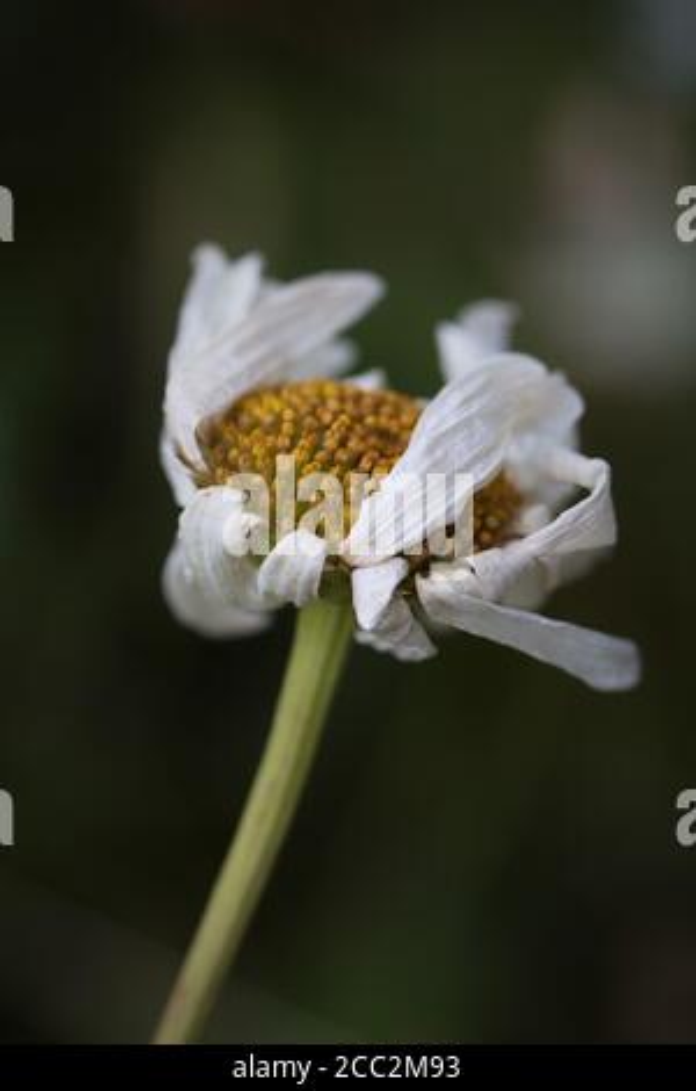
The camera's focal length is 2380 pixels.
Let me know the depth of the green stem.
About 4.4 in
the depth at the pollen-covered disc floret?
About 4.4 in
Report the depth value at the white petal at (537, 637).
About 4.3 in
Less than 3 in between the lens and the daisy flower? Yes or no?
No
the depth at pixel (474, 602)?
About 4.2 in
